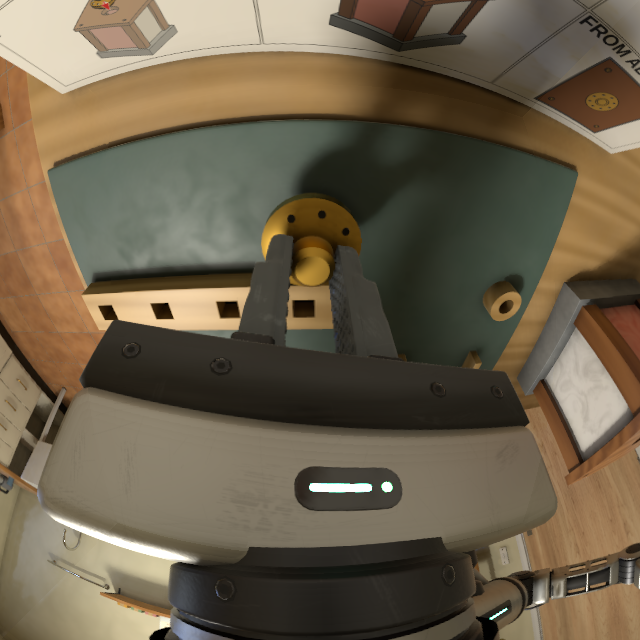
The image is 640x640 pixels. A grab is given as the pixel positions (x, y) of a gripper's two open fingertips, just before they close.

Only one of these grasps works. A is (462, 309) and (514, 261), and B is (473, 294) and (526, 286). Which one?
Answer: B

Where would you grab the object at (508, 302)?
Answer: [[476, 315], [522, 278]]

